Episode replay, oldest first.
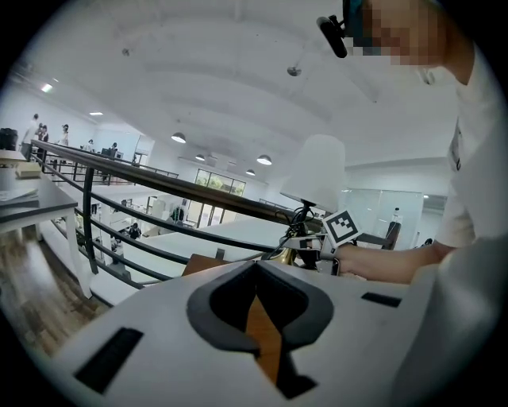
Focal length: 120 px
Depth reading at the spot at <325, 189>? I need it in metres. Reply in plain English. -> 0.25 m from the camera.
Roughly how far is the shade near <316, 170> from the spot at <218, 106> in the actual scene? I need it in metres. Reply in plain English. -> Best guess: 4.33 m.
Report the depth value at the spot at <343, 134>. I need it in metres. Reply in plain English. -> I'd say 2.12 m.
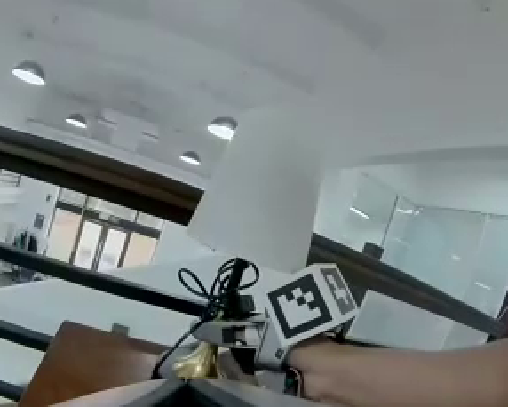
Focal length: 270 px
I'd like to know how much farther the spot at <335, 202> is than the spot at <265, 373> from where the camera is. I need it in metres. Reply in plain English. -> Just about 3.42 m.
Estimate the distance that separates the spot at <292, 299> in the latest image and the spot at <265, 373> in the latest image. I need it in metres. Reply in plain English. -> Estimated: 0.09 m.
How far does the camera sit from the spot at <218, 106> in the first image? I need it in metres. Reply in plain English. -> 3.10 m, roughly.
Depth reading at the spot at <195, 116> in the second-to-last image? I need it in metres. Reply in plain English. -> Close to 3.66 m.
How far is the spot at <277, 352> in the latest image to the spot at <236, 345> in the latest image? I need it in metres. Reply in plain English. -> Best guess: 0.06 m.
